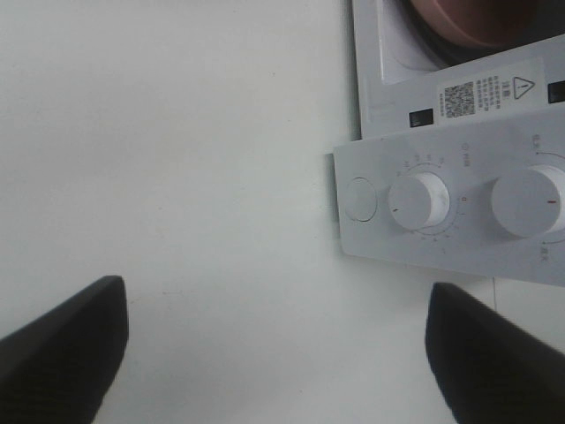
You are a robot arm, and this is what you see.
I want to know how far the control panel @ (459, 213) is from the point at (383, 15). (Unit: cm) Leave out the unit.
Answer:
17.7
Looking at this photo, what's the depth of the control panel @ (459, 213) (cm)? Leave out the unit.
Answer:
28.0
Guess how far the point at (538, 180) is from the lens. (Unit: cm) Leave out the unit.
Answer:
22.2
